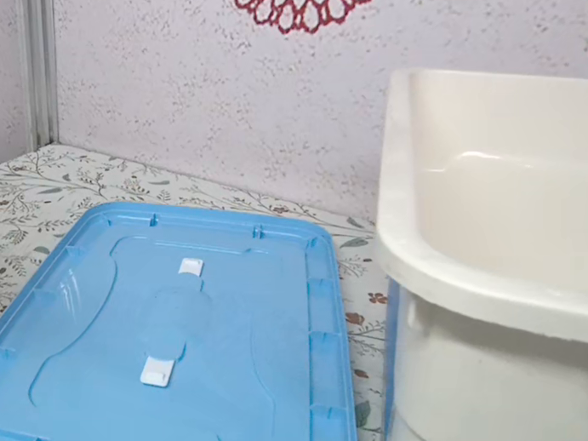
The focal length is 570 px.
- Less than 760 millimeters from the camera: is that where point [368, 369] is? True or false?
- True.
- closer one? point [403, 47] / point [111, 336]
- Point [111, 336].
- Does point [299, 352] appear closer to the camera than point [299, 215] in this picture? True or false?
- True.
